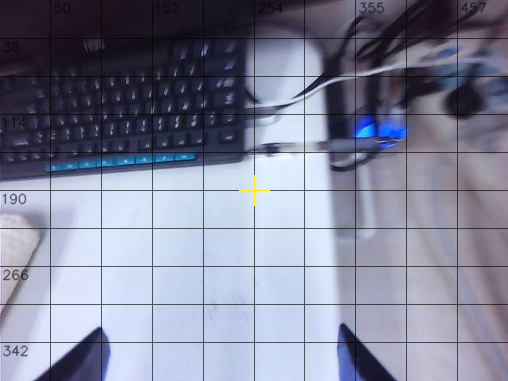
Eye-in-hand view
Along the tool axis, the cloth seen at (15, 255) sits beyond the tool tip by 18.9 cm.
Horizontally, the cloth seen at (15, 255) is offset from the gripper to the left.
